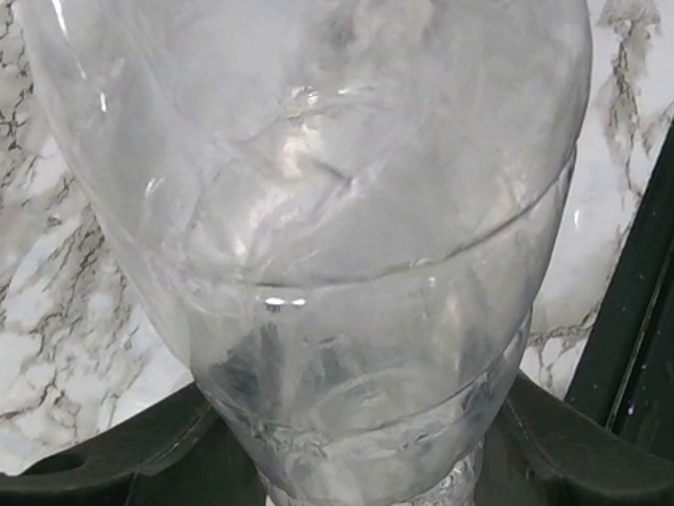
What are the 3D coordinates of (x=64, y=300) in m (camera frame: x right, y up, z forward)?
(-0.128, -0.023, 0.310)

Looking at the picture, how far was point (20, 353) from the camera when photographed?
0.991ft

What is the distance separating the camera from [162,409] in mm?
99

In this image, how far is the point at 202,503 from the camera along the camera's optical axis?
3.45 inches

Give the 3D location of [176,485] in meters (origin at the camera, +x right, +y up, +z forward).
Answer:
(-0.019, -0.028, 0.077)

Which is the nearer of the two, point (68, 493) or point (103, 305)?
point (68, 493)

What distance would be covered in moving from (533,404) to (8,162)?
30.2cm

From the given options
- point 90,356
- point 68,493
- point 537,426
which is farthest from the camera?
point 90,356

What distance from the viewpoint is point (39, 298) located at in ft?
1.011

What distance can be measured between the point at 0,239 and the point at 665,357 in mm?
355

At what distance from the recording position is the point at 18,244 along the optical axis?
1.025 feet

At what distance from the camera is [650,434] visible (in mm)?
332

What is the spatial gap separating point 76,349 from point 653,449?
1.003ft

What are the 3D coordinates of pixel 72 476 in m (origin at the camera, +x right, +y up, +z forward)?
(-0.029, -0.024, 0.070)

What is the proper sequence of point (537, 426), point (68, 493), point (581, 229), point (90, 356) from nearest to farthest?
point (68, 493)
point (537, 426)
point (90, 356)
point (581, 229)

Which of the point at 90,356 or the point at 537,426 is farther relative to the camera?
the point at 90,356

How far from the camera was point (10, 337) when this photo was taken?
0.303m

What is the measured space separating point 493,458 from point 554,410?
1.4cm

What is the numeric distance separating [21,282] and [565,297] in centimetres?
27.9

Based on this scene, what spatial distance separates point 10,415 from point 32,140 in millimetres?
132

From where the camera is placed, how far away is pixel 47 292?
30.9 cm

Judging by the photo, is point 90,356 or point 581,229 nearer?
point 90,356

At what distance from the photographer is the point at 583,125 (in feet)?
1.203
